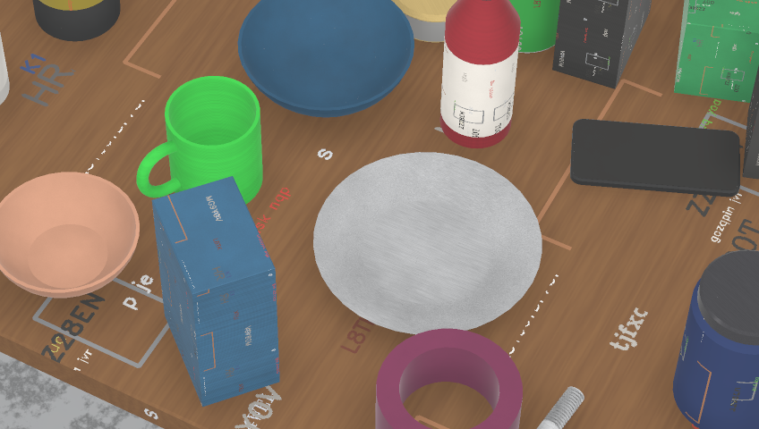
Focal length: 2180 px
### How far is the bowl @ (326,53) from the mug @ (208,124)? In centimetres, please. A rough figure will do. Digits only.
14

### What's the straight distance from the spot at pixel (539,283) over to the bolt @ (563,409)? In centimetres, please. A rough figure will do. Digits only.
13

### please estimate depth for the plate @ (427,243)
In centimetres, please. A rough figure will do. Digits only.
179

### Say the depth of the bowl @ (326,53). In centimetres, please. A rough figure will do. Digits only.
191

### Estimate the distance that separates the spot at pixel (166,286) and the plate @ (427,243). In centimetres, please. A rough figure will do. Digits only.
23

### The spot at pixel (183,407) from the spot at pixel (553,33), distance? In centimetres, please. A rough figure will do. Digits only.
48

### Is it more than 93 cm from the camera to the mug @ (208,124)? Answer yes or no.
Yes.

